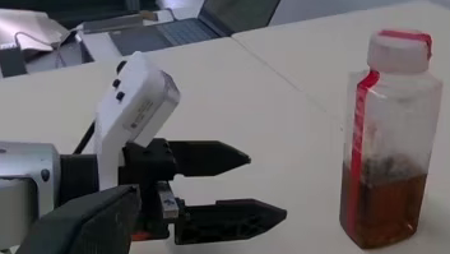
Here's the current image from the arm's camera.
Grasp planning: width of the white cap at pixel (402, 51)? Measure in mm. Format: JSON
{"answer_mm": 25}
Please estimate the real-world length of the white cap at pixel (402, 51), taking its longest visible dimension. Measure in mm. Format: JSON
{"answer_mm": 37}
